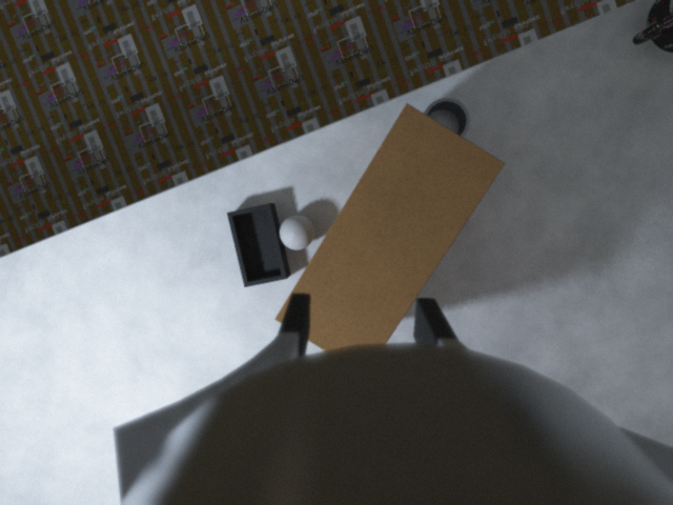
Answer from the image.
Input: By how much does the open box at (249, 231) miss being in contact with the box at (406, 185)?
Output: 21 millimetres
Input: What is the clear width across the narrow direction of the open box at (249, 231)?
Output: 44 millimetres
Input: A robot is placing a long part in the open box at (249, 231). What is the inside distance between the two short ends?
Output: 85 millimetres
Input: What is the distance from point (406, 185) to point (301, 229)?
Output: 175 millimetres
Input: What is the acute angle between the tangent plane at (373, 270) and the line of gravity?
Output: 90 degrees
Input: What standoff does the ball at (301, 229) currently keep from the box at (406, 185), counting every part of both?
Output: 20 millimetres
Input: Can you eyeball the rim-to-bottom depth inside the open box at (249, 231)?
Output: 23 millimetres
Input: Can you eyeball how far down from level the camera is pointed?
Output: 82 degrees
